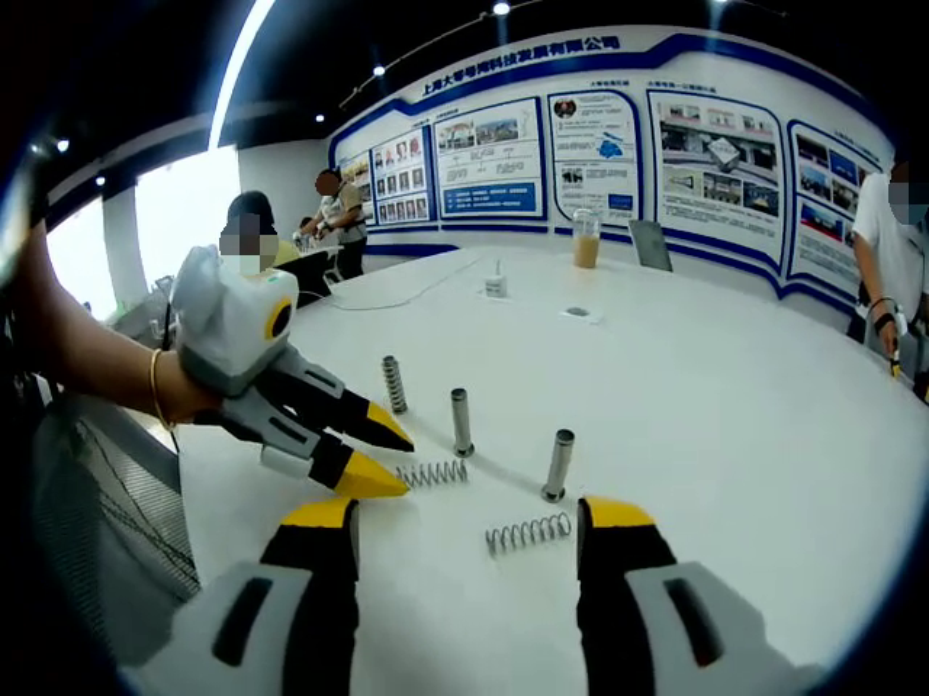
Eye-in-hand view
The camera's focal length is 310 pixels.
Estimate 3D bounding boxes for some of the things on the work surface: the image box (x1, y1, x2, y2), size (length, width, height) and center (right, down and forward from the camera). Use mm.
1. silver metal pin: [541, 429, 575, 502]; [13, 12, 58]; [59, 78, 175] mm
2. silver metal pin: [451, 387, 475, 458]; [14, 9, 57]; [-1, 58, 224] mm

